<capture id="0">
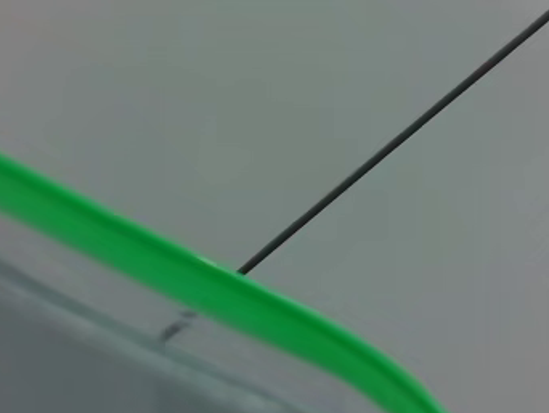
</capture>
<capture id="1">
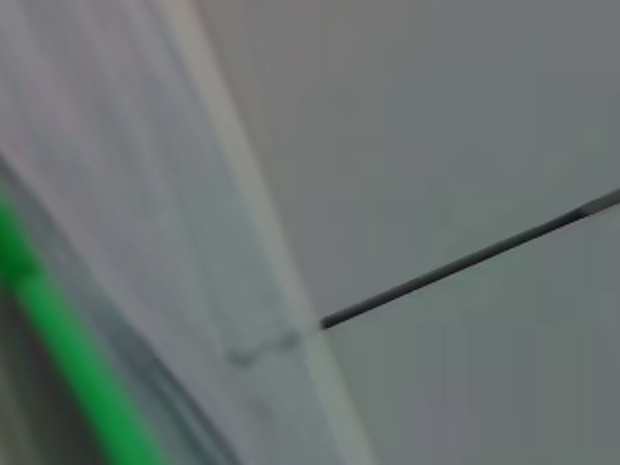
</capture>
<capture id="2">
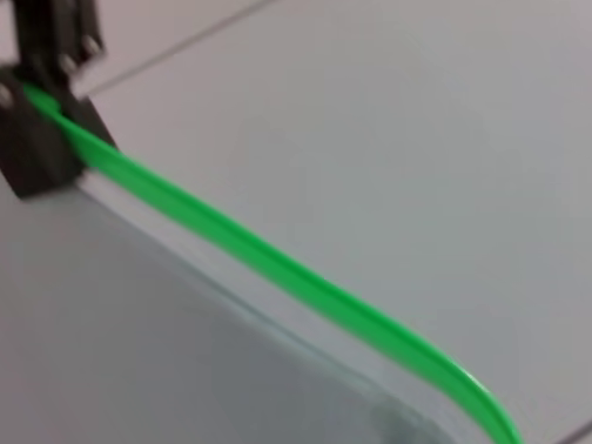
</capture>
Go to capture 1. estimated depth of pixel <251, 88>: 455 mm.
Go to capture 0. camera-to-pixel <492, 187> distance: 421 mm.
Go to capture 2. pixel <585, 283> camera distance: 412 mm.
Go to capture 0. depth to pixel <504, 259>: 412 mm.
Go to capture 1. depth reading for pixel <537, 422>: 441 mm.
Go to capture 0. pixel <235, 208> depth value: 402 mm.
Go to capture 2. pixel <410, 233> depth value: 439 mm.
